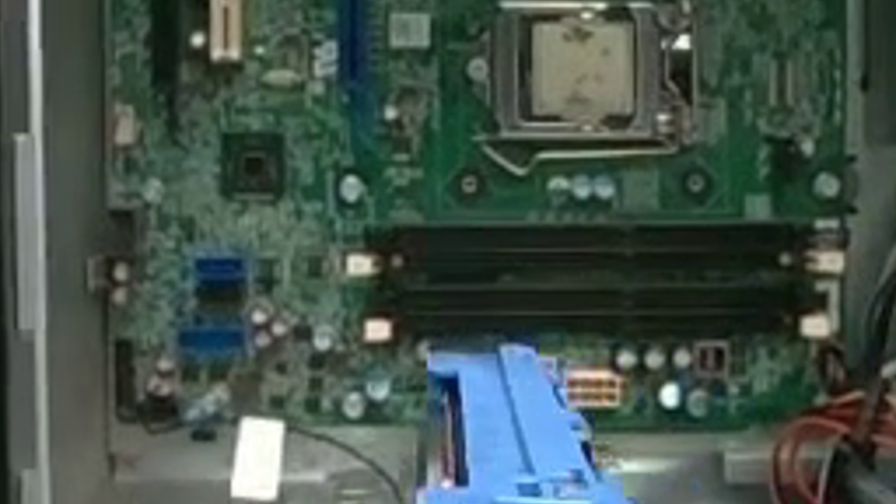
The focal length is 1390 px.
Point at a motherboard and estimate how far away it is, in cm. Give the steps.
Position in the image: (477, 19)
Opposite edges: (110, 56), (848, 68)
Span in the image = √((848 - 110)² + (68 - 56)²) = 738 px
Physical span ≈ 24.5 cm
Distance = focal length · physical span / span in the image = 1390 · 24.5 / 738 = 46.1 cm
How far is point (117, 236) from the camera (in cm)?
45.8
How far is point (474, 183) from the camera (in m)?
0.460
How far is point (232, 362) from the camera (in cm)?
46.2
